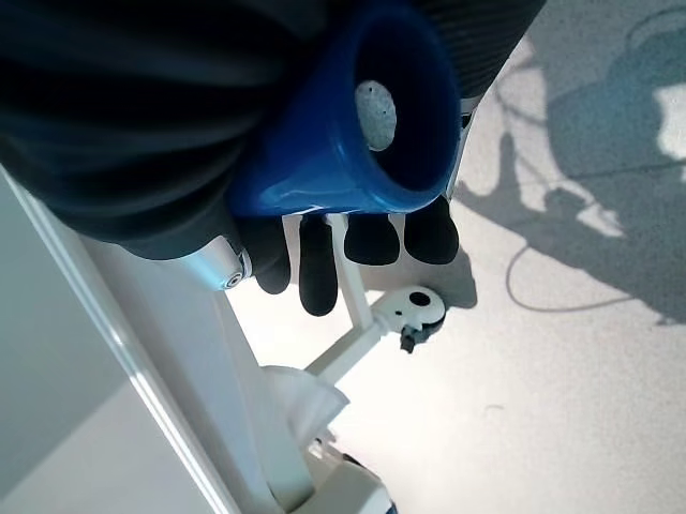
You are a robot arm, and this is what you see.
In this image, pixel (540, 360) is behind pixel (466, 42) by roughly 0.540 m.
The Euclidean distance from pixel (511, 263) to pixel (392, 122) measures 0.573 m.
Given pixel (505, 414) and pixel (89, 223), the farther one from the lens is pixel (505, 414).
